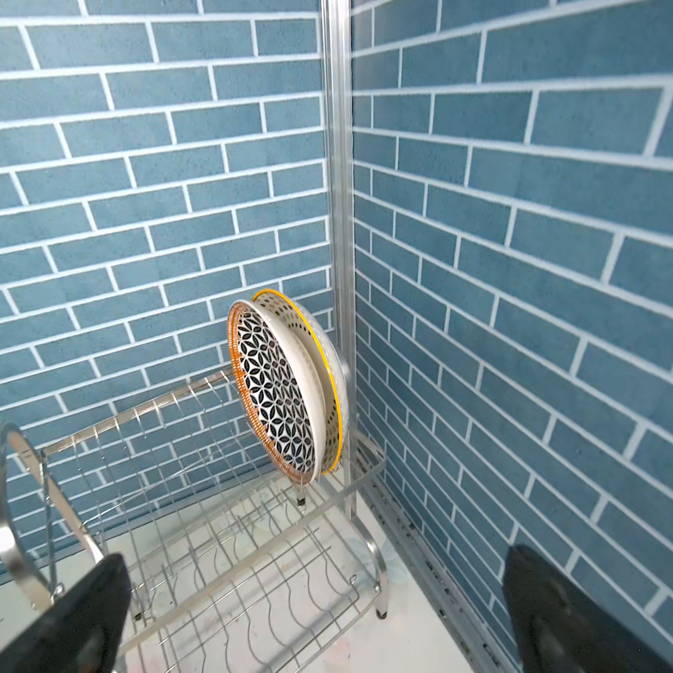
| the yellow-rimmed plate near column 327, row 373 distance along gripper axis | 0.24 metres. |
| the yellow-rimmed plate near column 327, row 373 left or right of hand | Right. |
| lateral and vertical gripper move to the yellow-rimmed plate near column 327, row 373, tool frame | 0.02 metres to the right, 0.09 metres down. |
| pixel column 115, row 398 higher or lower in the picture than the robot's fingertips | Higher. |
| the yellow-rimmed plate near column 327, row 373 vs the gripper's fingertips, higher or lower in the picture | Higher. |
